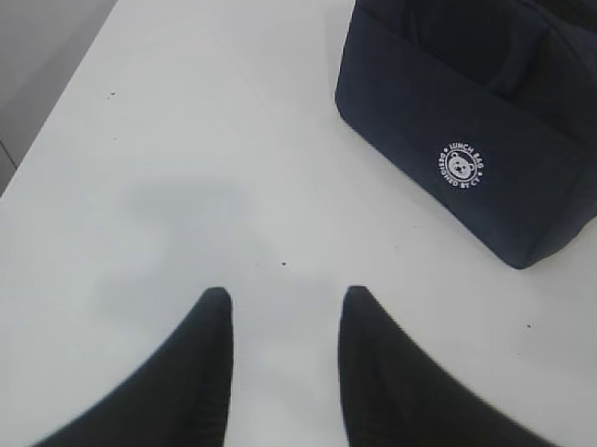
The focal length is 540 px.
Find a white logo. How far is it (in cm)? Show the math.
Position in the image: (461, 164)
Edge pixels: (444, 148), (478, 182)
Apparent size = sqrt((478 - 444)**2 + (182 - 148)**2) = 48 px
Actual size ~ 3.2 cm
Distance = focal length * actual size / apparent size = 540 * 3.2 / 48 = 36.0 cm
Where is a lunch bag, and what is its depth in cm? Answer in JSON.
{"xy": [483, 73], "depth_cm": 32.4}
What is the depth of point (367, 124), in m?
0.434
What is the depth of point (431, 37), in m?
0.347
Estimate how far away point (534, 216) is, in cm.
33.5
